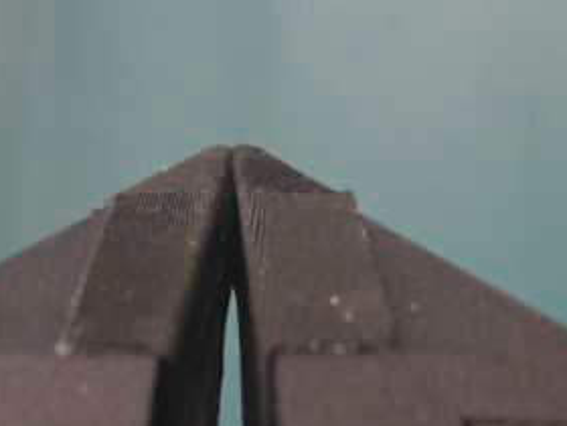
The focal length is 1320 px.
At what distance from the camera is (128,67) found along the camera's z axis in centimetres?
38.3

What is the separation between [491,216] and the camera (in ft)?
1.146

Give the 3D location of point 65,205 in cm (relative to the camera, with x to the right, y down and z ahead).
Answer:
(-5.9, -0.2, 35.8)

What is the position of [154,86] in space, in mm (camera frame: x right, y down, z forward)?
(-37, -37, 379)

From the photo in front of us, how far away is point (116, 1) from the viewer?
399 millimetres

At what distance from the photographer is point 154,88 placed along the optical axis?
0.378 meters

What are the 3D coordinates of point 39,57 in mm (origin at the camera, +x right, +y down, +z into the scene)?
(-72, -46, 387)

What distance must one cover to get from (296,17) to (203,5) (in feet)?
0.094

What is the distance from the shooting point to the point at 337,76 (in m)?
0.379

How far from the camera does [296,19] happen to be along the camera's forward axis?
0.392 m

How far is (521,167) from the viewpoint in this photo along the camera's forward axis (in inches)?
14.10

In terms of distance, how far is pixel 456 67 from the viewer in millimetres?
379

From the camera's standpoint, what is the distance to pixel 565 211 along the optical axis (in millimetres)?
350
